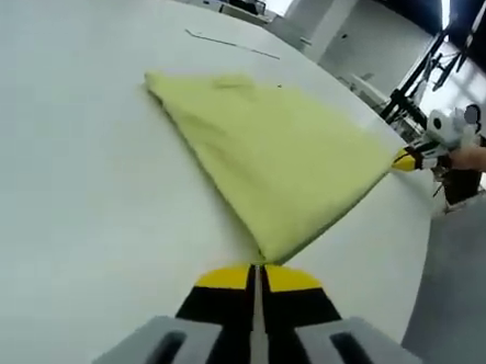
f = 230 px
How do the yellow garment at x=272, y=157 and the point at x=376, y=129 compare, which is closer to the camera?
Answer:
the yellow garment at x=272, y=157
how far away is the point at x=322, y=28 from the camera in this shot
No need to be exact.
Answer:
348cm
In terms of depth, which comes first from the camera: the point at x=397, y=12 or the point at x=411, y=209?
Answer:
the point at x=411, y=209
Between the point at x=233, y=154 and the point at x=192, y=193, which is nearer the lens?
Answer:
the point at x=192, y=193
Tell me how far into the scene the point at x=126, y=118 sits, measured from the camera. No need to be exact.
Answer:
16cm
